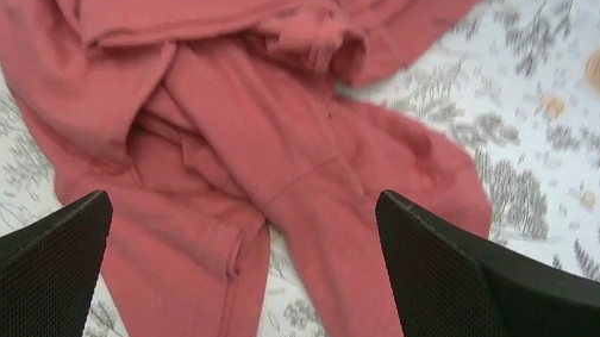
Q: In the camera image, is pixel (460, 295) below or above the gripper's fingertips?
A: Pixel (460, 295) appears below the gripper's fingertips in the camera image.
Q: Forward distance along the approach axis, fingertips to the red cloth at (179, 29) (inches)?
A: Looks like 6.4 in.
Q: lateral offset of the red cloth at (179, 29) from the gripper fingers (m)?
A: 0.042 m to the left, more or less.
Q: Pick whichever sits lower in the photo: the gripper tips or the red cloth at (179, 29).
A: In the photo, the gripper tips appear lower than the red cloth at (179, 29).
